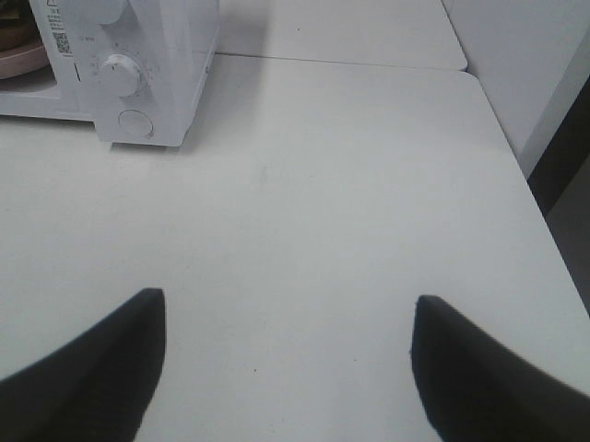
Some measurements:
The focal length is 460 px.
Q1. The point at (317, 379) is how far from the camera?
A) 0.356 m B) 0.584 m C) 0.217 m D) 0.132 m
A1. A

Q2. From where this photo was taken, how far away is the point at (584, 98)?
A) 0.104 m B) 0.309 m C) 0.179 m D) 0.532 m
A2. D

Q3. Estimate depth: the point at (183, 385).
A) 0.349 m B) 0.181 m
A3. A

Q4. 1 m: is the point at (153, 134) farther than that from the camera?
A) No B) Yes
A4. A

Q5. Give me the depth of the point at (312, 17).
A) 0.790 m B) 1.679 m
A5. A

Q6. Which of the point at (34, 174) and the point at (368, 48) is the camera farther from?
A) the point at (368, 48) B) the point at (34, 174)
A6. A

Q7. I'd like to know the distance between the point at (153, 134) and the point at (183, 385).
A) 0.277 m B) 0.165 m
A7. A

